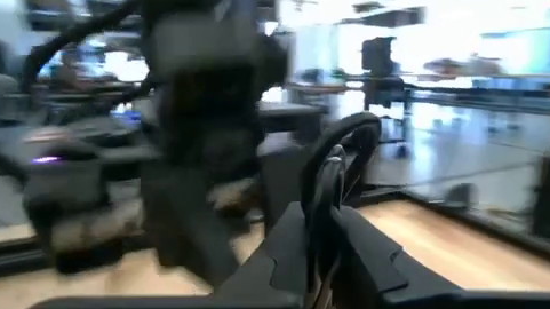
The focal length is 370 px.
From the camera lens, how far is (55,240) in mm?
178

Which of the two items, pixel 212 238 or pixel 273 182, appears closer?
pixel 212 238

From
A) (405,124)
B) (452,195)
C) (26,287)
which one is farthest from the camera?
(405,124)

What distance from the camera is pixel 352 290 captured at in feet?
0.253

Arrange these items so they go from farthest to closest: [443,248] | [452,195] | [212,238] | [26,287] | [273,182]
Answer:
[452,195]
[443,248]
[26,287]
[273,182]
[212,238]

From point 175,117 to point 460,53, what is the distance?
4.901 m

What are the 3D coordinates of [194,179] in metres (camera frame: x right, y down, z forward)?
(-0.041, 0.013, 0.190)

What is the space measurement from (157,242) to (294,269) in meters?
0.137

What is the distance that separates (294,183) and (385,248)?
0.121 metres

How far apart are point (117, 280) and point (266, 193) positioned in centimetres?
36.4

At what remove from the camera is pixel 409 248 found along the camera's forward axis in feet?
1.739

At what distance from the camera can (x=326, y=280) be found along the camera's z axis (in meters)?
0.092

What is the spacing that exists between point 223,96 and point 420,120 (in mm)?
4712

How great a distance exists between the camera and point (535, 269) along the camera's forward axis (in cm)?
46.4

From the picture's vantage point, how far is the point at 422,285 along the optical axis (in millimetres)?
61

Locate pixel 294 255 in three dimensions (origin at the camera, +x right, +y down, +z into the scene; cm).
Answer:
(0.4, 2.0, 7.2)

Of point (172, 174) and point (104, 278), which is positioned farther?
point (104, 278)

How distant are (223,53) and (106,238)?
11.1cm

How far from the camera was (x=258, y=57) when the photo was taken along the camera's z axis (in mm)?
189

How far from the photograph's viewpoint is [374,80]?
458.3 centimetres

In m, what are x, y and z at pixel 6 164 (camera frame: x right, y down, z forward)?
(-0.322, 0.012, 0.449)

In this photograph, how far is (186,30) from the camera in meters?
0.189

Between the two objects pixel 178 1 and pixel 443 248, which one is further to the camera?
pixel 443 248
